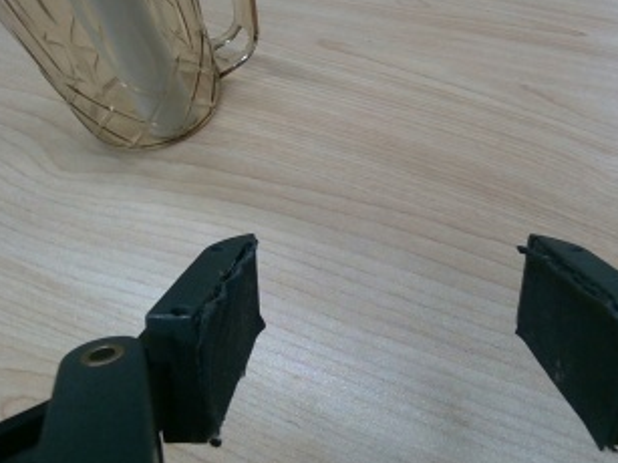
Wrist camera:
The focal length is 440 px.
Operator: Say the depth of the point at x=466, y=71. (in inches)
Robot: About 8.9 in.
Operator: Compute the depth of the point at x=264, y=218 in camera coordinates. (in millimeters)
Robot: About 190 mm.
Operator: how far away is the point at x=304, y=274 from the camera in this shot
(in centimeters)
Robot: About 17.3 cm.
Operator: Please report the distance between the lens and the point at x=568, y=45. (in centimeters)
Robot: About 22.9 cm.
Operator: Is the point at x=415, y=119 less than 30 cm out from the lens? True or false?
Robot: True.
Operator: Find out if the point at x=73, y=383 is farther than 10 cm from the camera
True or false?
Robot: False.
